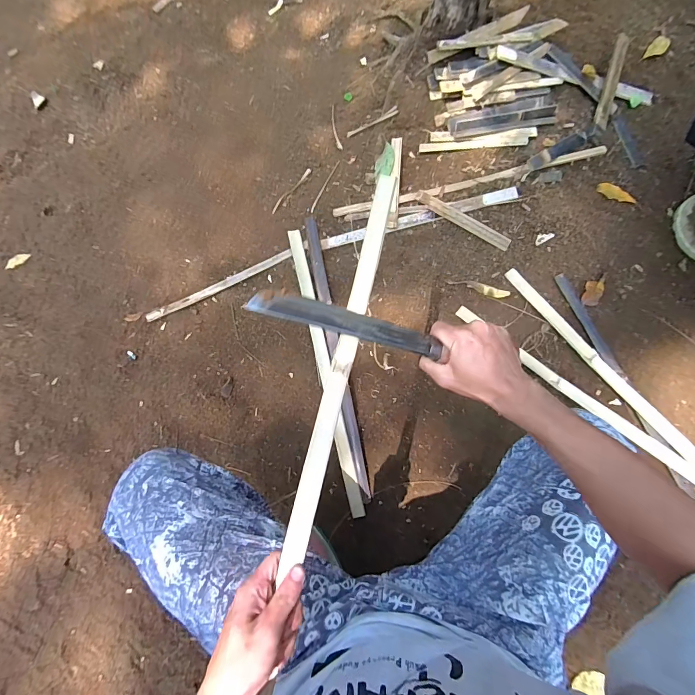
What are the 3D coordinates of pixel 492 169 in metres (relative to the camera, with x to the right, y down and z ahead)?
(0.352, -0.432, 0.881)

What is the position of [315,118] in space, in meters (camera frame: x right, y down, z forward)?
(-0.089, -0.640, 1.017)

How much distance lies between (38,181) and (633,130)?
168.0 centimetres

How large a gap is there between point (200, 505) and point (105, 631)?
1.886 feet

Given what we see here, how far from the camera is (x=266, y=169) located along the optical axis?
100.5 centimetres

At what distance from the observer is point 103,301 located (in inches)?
38.11

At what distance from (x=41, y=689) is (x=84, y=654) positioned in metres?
0.110

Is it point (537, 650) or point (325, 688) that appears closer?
point (325, 688)

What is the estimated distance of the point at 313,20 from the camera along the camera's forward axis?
3.688 ft

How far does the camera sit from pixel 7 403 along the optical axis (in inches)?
35.88

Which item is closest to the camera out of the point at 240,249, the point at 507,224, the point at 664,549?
the point at 664,549

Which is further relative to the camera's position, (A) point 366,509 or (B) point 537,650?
(A) point 366,509

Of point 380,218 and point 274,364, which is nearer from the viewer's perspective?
point 380,218

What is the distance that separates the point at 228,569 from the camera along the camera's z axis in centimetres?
47.2

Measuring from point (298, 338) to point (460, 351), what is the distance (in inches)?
20.57

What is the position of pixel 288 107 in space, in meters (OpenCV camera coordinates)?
(-0.168, -0.686, 1.039)

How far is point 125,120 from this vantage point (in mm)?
1130

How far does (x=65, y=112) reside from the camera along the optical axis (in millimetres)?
1152

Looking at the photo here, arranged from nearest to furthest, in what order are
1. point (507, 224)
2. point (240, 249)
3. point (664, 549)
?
point (664, 549) → point (507, 224) → point (240, 249)

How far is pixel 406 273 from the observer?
0.885m

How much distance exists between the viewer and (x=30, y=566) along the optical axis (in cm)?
81.5

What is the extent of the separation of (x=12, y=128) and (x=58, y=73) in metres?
0.233

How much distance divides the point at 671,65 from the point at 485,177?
0.695 metres
